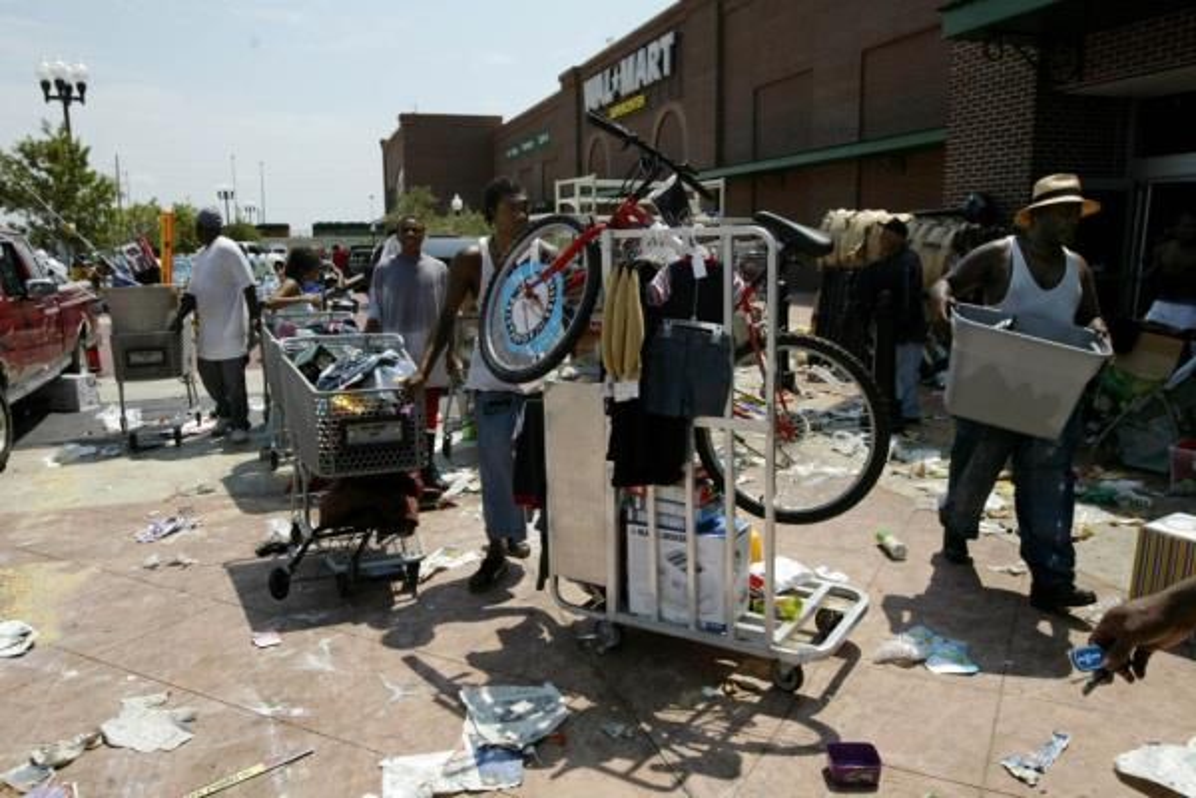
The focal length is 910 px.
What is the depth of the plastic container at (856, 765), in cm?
301.4
